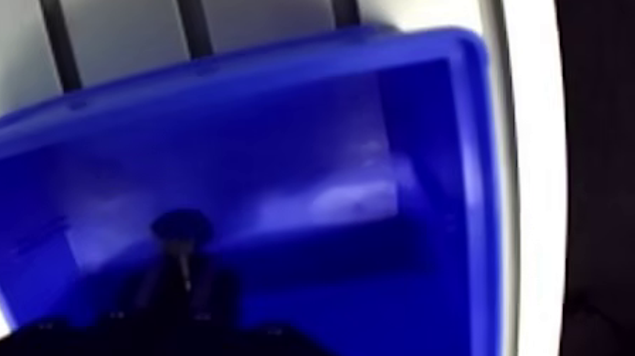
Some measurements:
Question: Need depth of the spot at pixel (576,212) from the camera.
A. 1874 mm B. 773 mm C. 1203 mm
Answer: C

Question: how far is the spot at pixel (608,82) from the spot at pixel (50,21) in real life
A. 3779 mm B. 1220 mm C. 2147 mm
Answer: B

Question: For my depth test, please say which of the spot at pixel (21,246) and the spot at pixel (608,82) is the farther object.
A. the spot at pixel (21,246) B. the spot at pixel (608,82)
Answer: B

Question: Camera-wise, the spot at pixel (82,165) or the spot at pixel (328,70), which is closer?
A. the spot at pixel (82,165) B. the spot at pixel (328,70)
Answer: B

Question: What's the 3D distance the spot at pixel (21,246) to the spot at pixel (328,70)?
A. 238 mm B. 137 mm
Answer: B

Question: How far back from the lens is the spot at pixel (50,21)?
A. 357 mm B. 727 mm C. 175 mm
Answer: C

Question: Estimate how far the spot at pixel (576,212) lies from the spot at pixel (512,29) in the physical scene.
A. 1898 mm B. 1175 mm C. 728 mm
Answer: B

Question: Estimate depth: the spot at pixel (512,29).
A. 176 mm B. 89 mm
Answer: A

